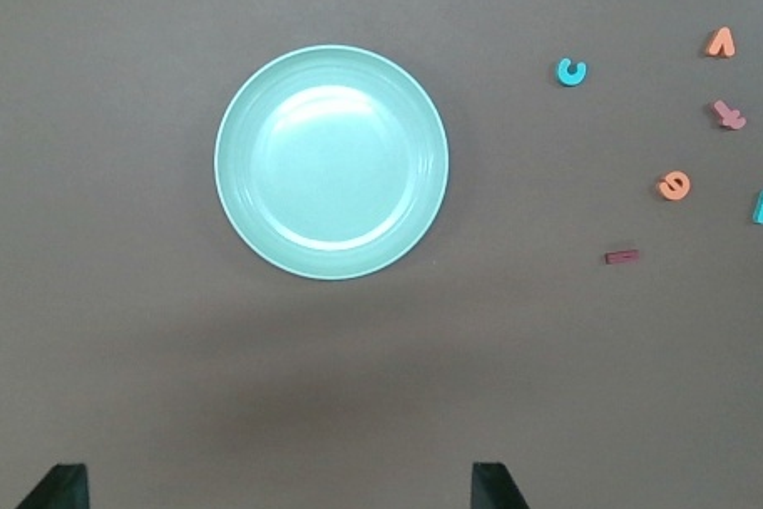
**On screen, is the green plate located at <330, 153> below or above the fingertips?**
Above.

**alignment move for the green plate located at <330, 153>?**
Right by 1.6 centimetres; up by 9.5 centimetres.

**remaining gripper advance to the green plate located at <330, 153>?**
41.0 centimetres.

